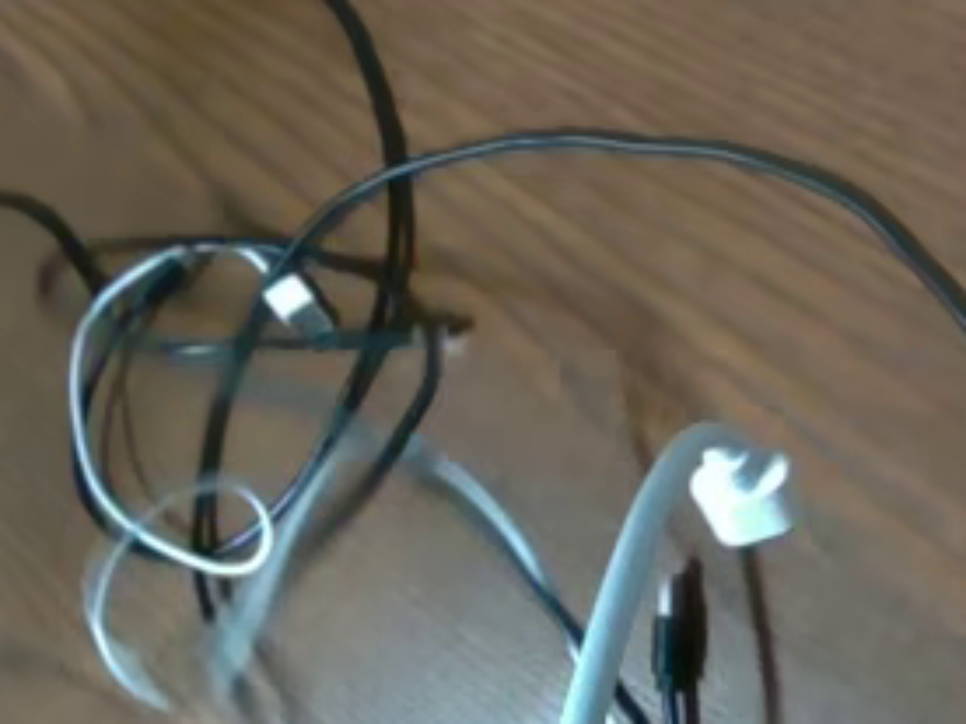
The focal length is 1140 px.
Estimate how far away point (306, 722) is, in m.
0.398
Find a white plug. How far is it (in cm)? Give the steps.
Position in the image: (740, 480)
Edges: (694, 498), (789, 498)
Apparent size = 789 − 694 = 95 px
True size ≈ 2.7 cm
Depth = focal length × true size / apparent size = 1140 × 2.7 / 95 = 32.4 cm
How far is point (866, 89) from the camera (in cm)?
33.3
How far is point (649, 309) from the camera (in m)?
0.356
